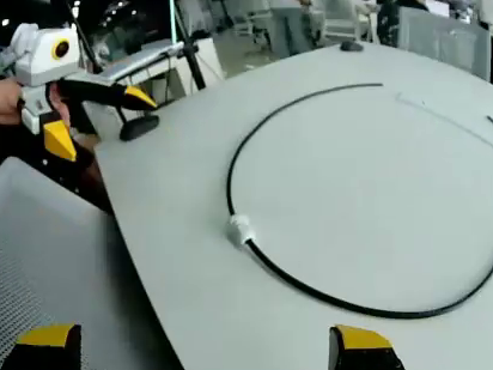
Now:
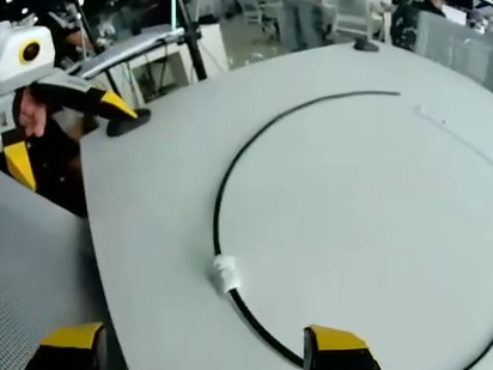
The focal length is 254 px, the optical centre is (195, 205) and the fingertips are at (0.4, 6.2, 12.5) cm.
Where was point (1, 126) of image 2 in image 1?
[38, 109]
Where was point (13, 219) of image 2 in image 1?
[42, 209]
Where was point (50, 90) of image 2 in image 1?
[76, 86]
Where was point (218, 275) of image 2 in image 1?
[235, 230]
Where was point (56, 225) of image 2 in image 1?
[84, 217]
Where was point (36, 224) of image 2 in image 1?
[64, 215]
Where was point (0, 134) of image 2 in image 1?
[37, 116]
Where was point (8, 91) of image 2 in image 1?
[40, 84]
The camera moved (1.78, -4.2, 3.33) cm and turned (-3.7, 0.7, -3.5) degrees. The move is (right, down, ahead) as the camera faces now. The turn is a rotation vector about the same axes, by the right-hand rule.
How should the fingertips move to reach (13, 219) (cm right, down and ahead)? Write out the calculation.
In image 1: (42, 209)
Lens distortion: too large to triangulate
Depth: about 24.8 cm
Right of the camera: about -22.0 cm
Down from the camera: about 1.7 cm
From the fingertips = (right, down, depth) - fingertips = (-22.0, 1.7, 24.8) - (0.4, 6.2, 12.5) = (-22.4, -4.5, 12.3) cm
Between the fingers? no
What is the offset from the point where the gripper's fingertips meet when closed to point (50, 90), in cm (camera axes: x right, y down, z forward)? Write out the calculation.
In image 1: (76, 86)
Lens distortion: too large to triangulate
Depth: about 22.1 cm
Right of the camera: about -15.7 cm
Down from the camera: about -12.5 cm
From the fingertips = (right, down, depth) - fingertips = (-15.7, -12.5, 22.1) - (0.4, 6.2, 12.5) = (-16.1, -18.7, 9.6) cm
Between the fingers? no
